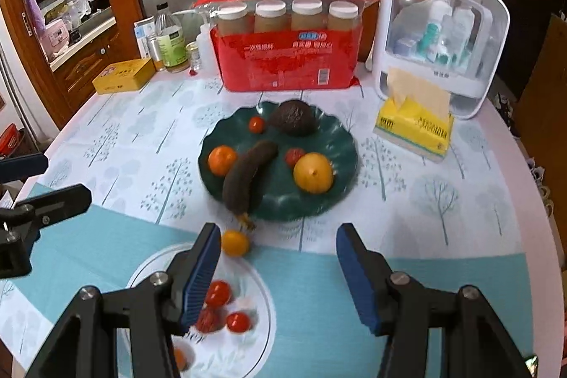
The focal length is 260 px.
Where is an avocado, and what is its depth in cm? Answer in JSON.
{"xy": [292, 117], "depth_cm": 40.0}
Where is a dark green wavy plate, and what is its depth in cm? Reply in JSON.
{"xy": [278, 199], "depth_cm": 35.2}
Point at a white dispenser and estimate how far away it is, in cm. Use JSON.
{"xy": [455, 53], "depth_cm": 36.9}
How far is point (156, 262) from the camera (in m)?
0.298
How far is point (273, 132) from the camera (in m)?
0.436
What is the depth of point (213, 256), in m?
0.105
